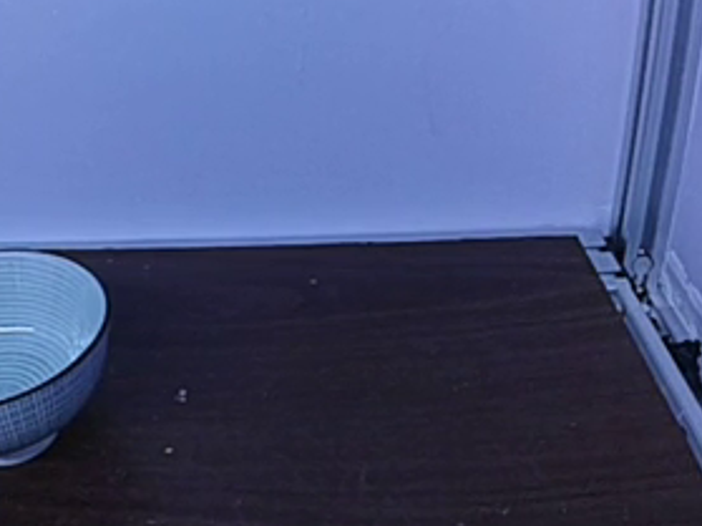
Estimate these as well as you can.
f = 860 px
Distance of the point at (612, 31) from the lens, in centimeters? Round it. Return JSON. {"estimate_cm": 47}
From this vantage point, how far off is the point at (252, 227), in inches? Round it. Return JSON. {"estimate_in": 20}
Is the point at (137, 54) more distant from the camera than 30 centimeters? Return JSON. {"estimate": true}
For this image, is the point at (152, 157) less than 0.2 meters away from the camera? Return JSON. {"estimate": false}
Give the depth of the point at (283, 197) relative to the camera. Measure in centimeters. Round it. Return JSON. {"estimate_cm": 51}
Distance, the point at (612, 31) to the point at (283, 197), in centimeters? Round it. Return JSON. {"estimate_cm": 22}
